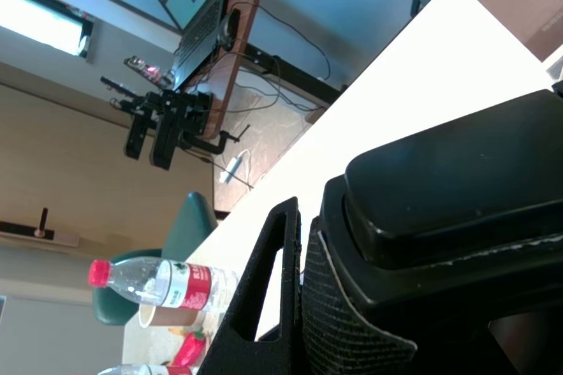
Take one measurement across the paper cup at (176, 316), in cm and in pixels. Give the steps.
Real size ≈ 10.7 cm
Endpoints: (138, 316), (203, 316)
Size in the image = 203 - 138 = 65 px
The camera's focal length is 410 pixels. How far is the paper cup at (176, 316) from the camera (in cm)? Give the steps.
Distance from the camera = focal length × real size / size in the image = 410 × 10.7 / 65 = 67.5 cm
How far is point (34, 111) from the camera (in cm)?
244.1
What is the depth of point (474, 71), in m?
0.357
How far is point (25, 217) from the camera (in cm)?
215.0
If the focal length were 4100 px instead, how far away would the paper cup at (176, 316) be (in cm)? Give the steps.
Distance from the camera = focal length × real size / size in the image = 4100 × 10.7 / 65 = 674.9 cm
